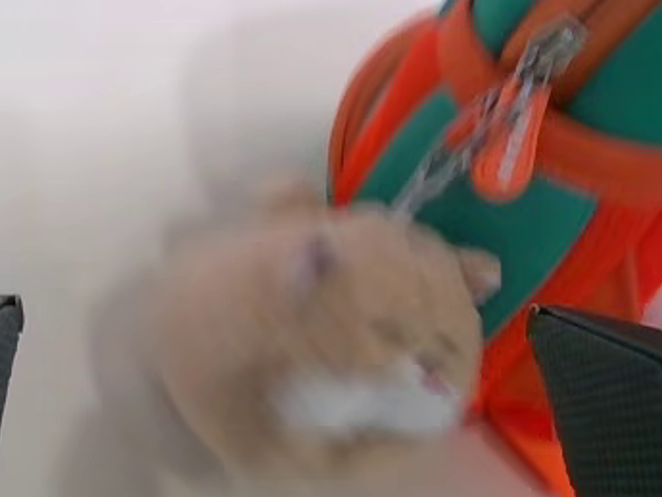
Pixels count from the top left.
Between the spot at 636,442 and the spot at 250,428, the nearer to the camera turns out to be the spot at 636,442.
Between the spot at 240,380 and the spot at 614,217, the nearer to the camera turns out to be the spot at 240,380.
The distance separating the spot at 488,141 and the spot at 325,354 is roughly 54 millimetres.
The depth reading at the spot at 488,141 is 157 millimetres.
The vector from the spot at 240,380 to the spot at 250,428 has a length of 10 millimetres.
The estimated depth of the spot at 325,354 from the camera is 140 millimetres.
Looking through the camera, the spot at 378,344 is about 141 millimetres away.
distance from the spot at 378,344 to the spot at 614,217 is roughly 64 millimetres
